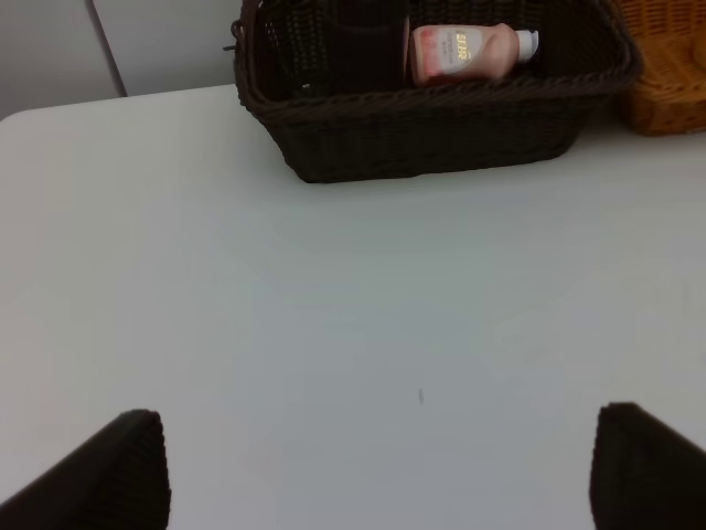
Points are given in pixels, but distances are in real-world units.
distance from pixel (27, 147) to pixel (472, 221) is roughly 332 mm
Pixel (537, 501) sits 320 mm from the camera.
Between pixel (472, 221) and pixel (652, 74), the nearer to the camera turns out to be pixel (472, 221).
